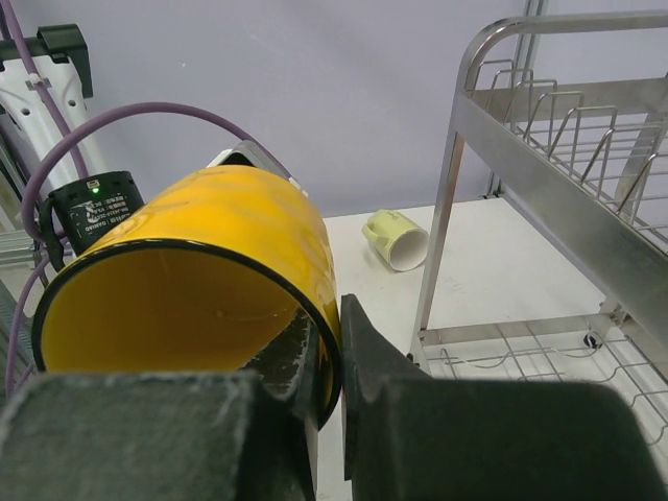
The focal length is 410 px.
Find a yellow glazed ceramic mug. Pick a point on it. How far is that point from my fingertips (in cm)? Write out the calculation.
Where the fingertips would meet: pixel (331, 301), depth ≈ 14.9 cm
Yellow glazed ceramic mug: pixel (189, 287), depth ≈ 17.8 cm
Ahead = object depth - fingertip depth = 17.8 - 14.9 = 2.9 cm
Right of the fingertips ≈ -6.3 cm
Down from the fingertips ≈ -0.3 cm
Distance = √(ahead² + right² + down²) = √(2.9² + (-6.3)² + (-0.3)²) = 6.9 cm
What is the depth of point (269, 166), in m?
0.245
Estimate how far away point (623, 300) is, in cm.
16.7
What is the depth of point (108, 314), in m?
0.137
